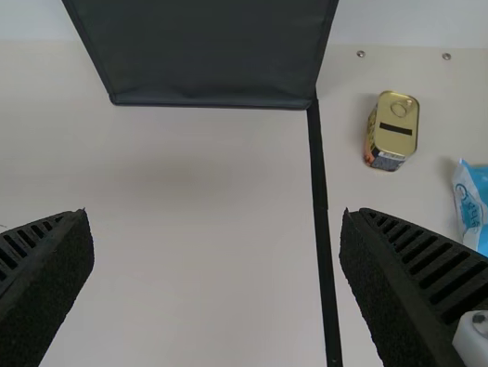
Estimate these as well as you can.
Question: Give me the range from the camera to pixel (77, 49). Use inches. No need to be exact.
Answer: 23 in or so.

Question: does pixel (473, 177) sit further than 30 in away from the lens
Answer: no

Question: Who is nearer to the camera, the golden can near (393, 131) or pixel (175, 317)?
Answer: Going with pixel (175, 317).

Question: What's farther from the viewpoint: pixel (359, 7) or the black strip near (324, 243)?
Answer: Pixel (359, 7) is deeper.

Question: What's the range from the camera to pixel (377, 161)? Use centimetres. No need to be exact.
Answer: 48 cm or so.

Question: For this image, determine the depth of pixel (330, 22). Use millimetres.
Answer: Depth: 415 mm.

